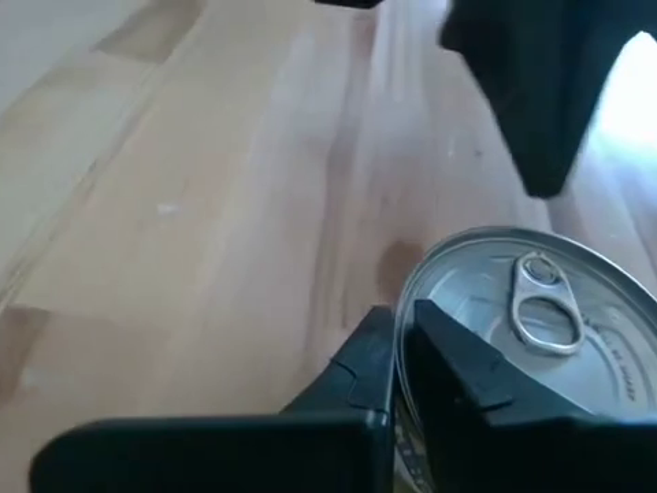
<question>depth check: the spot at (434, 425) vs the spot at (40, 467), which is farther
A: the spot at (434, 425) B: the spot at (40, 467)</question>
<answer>A</answer>
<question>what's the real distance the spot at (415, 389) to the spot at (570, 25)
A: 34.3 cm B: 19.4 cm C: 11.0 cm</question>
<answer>C</answer>
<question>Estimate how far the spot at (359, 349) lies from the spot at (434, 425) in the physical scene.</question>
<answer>2.0 cm</answer>
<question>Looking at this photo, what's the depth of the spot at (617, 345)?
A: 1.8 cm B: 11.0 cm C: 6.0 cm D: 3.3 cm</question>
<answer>B</answer>
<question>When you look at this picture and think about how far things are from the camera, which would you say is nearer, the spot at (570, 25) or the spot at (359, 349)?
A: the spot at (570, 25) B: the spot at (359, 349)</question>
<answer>B</answer>
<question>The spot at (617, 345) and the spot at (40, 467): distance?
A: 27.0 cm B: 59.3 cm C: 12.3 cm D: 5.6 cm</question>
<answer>C</answer>
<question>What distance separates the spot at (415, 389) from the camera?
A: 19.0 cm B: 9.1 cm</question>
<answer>B</answer>
